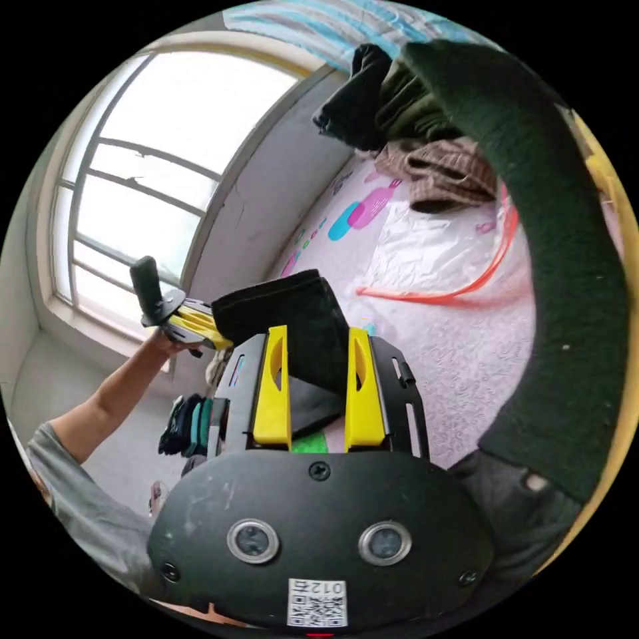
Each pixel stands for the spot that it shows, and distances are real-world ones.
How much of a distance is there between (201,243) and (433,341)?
55.08 inches

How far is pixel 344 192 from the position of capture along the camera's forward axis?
72.2 cm

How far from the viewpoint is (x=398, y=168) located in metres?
0.298

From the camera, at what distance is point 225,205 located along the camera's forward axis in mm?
935

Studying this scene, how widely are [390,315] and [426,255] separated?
12.2cm

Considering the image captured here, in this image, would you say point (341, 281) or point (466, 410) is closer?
point (466, 410)

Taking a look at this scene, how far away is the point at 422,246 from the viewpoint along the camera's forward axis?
28.8 cm

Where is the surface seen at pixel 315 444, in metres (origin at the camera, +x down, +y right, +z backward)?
(0.229, -0.012, -0.324)

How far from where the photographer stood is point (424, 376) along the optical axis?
0.714 feet

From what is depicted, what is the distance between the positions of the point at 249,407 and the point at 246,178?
1.275m

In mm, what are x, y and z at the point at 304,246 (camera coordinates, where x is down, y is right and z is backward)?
(-373, -80, -839)

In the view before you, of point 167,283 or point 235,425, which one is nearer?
point 235,425

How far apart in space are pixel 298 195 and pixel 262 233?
0.340 meters

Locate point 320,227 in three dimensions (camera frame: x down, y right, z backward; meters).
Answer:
(-0.432, -0.005, -0.767)

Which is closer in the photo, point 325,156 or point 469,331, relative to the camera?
point 469,331

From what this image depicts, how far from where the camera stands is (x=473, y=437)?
0.457 feet

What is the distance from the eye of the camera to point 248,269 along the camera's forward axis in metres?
1.249

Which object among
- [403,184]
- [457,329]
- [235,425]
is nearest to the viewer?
[235,425]

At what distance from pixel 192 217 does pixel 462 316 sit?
172.7 cm

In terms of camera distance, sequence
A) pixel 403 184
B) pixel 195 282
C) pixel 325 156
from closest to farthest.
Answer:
pixel 403 184
pixel 325 156
pixel 195 282

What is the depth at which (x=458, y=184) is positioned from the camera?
166 millimetres

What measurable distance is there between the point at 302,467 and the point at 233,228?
1.328 meters

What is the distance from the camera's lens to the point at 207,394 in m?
2.034
